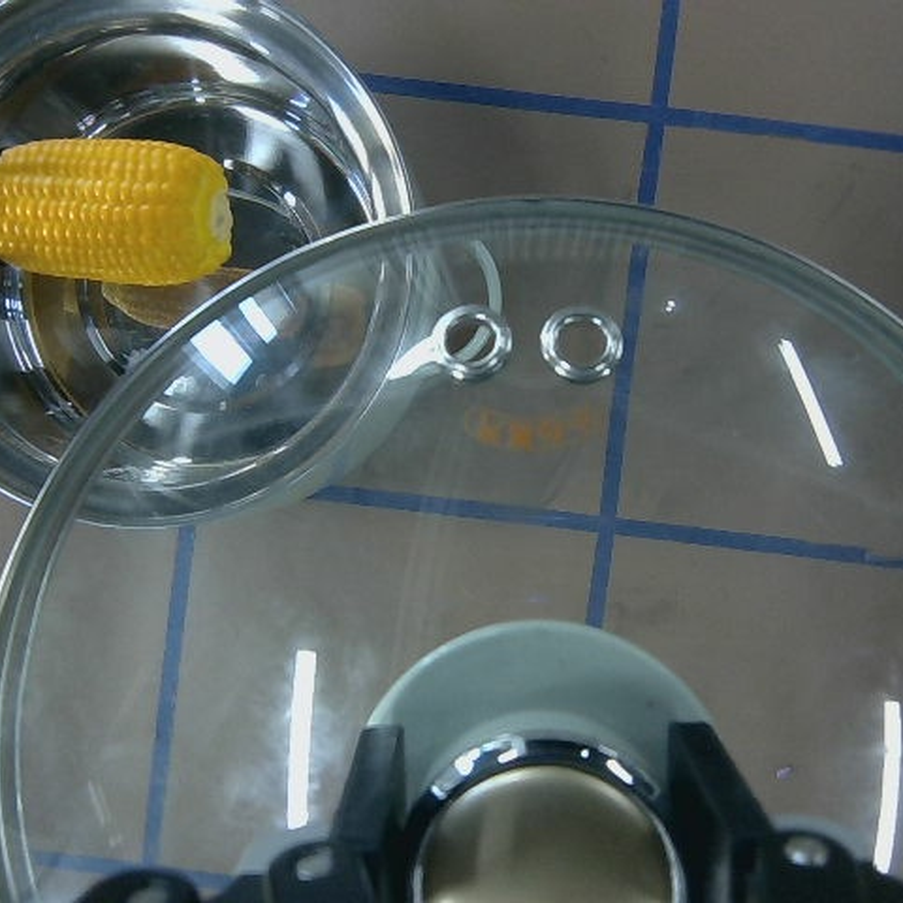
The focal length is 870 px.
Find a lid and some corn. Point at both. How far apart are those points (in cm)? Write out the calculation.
Lid: pixel (762, 490), depth ≈ 49.1 cm
Corn: pixel (81, 207), depth ≈ 31.3 cm
Difference across the image ≈ 32.4 cm
Depth difference = 49.1 - 31.3 = 17.8 cm
Distance = √(difference across the image² + depth difference²) = √(32.4² + 17.8²) = 37.0 cm
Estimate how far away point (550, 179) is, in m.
0.499
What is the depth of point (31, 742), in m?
0.197
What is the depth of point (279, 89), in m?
0.402
